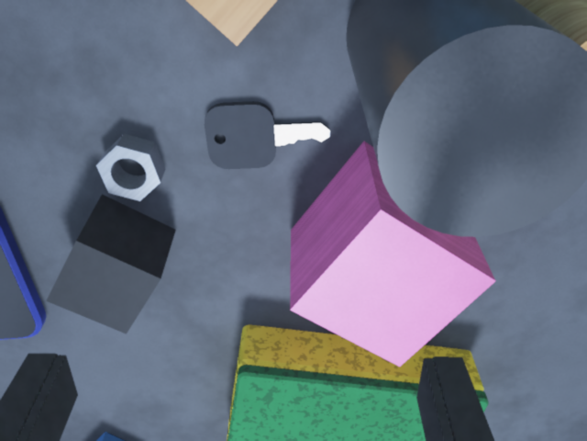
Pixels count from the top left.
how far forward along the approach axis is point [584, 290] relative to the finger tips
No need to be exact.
106 millimeters more.
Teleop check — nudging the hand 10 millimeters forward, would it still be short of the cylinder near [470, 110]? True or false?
true
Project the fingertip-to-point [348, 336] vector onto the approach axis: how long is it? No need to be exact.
Approx. 59 millimeters.
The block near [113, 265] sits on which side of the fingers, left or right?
The answer is left.
